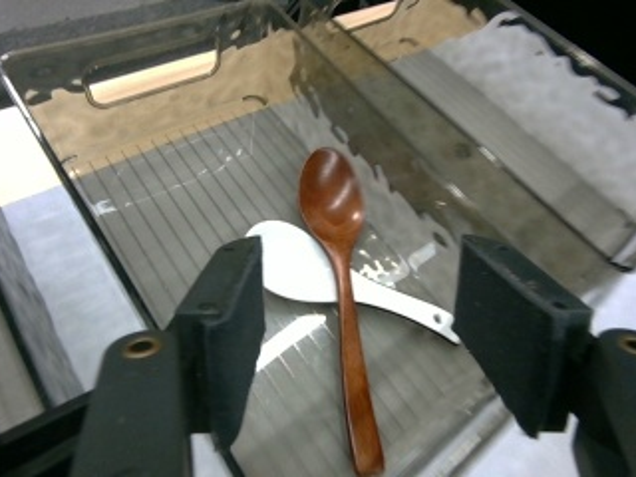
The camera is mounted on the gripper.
Please identify which of the surface at (579, 96) and the surface at (444, 448) is nearest the camera.
the surface at (444, 448)
Taking 0.5 m as the threshold, is the surface at (481, 179) beyond it from the camera?
no
Give me the direct distance from the surface at (12, 237) to the surface at (360, 390).
0.204 m
I'd like the distance from the camera to the surface at (195, 132).
0.302 m
Please tell me whether the surface at (48, 171) or the surface at (360, 390) is farther from the camera.
the surface at (48, 171)
Work out how far the surface at (12, 237) is from the camera's viewpoint.
0.236 m
